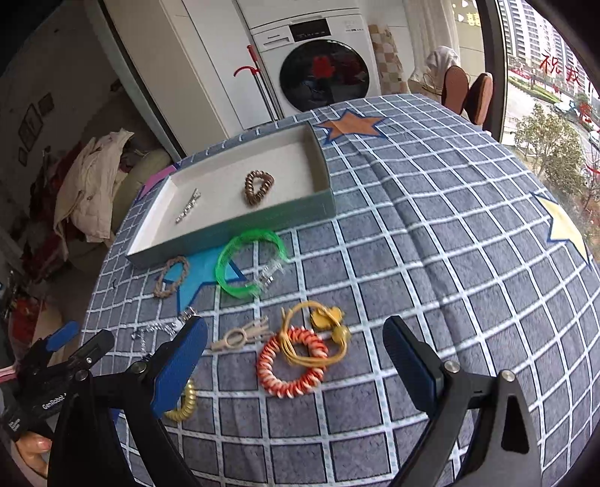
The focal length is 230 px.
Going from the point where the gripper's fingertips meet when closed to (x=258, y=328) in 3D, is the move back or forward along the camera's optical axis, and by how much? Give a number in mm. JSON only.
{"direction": "forward", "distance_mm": 58}

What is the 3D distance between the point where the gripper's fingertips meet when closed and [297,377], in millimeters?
59

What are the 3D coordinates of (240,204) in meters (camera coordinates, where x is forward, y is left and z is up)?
(0.299, 0.072, 0.069)

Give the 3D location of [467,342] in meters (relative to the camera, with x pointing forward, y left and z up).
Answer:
(0.126, -0.129, -0.064)

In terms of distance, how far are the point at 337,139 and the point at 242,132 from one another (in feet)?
3.81

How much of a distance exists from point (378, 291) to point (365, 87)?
1339 mm

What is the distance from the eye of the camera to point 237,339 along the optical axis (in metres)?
0.18

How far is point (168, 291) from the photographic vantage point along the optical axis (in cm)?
24.0

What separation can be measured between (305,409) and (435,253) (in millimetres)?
166

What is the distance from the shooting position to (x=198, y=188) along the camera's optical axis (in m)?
0.37

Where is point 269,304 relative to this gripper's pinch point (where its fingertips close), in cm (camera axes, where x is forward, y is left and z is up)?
(7.1, 2.3, -0.7)

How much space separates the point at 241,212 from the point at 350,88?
1215mm

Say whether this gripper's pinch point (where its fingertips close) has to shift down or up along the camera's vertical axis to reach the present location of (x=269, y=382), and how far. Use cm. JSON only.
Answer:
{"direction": "down", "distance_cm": 5.5}

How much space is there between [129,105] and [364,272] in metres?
1.63

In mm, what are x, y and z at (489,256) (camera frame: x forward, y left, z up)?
(155, -181, 0)

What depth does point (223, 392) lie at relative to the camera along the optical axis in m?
0.16

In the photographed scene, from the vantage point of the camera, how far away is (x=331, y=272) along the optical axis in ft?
0.66

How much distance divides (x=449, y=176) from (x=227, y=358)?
31.5 cm

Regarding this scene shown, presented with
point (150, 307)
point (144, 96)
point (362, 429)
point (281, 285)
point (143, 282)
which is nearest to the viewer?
point (362, 429)

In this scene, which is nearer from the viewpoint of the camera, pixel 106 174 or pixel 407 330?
pixel 407 330

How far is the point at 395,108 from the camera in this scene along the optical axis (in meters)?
0.38

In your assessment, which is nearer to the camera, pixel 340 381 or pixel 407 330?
pixel 407 330

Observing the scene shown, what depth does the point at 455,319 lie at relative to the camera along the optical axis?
140 millimetres

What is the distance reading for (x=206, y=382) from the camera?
0.556ft

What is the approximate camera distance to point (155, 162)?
3.155ft

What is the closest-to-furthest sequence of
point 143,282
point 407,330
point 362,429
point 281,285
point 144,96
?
1. point 407,330
2. point 362,429
3. point 281,285
4. point 143,282
5. point 144,96

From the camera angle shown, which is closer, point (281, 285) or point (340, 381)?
point (340, 381)
